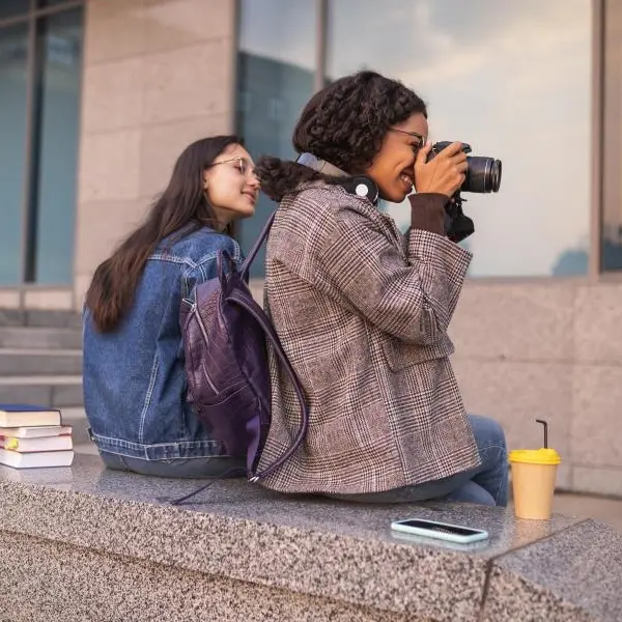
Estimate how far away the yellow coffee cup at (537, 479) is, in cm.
217.2
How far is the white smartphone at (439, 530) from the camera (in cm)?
198.2
